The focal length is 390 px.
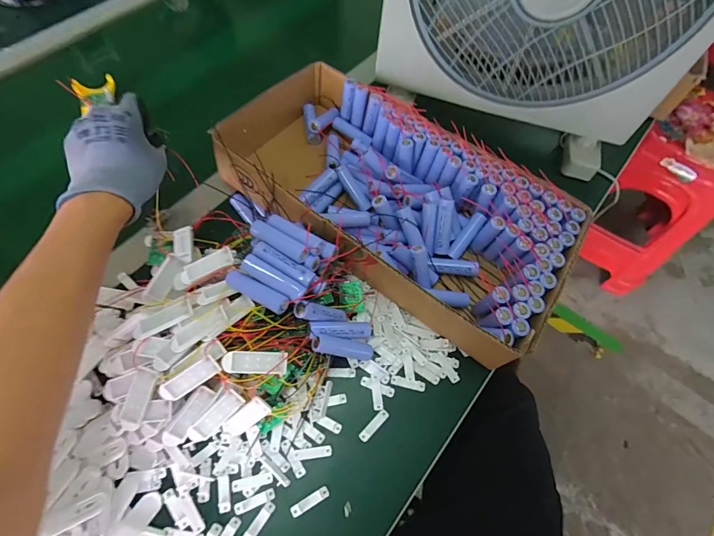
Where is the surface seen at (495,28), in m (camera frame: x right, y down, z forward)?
(0.158, -0.274, 0.445)

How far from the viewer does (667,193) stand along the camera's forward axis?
932mm

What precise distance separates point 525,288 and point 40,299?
1.339ft

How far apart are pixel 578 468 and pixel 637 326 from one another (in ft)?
1.52

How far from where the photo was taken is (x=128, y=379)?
0.37 metres

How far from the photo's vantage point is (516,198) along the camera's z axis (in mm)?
451

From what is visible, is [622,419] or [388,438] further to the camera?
[622,419]

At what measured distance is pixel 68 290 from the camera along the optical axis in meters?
0.28

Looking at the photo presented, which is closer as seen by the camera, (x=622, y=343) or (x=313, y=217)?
(x=313, y=217)

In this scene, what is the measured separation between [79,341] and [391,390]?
0.28 metres

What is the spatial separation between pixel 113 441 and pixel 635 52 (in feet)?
2.21

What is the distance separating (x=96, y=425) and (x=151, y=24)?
81.6 cm

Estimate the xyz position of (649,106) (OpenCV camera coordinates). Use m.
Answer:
(0.366, -0.201, 0.486)

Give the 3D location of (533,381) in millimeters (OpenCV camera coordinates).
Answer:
(525, 339, 1160)

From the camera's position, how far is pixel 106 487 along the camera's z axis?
0.35 meters

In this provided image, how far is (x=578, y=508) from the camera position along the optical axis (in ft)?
3.29

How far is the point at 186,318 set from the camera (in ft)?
1.24

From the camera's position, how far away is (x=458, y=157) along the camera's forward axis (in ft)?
1.58

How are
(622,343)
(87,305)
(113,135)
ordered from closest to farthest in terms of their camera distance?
(87,305) < (113,135) < (622,343)

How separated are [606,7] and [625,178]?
29.93 inches

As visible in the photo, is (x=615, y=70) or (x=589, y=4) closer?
(x=589, y=4)

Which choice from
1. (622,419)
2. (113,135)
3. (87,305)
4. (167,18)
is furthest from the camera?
(622,419)

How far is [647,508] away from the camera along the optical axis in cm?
97.5
